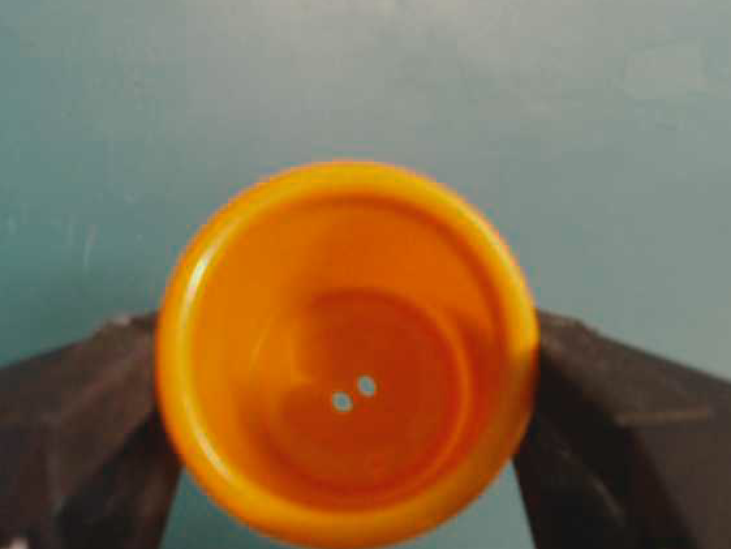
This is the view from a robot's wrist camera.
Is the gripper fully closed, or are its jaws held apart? Its jaws are held apart.
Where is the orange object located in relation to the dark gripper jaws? The orange object is between the two dark gripper jaws.
How far does the surface at (675, 243) lie from the point of view of this shot (millimeters)? Tell me briefly. I'd say 226 millimeters.
Identify the one closer to the camera: the cup at (345, 354) or the surface at (723, 365). Tell me briefly. The cup at (345, 354) is closer.
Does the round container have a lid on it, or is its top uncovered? Its top is uncovered, leaving the interior visible.
Say the depth of the surface at (114, 252). Report lengths in millimeters. Tell me briefly. Looks like 224 millimeters.
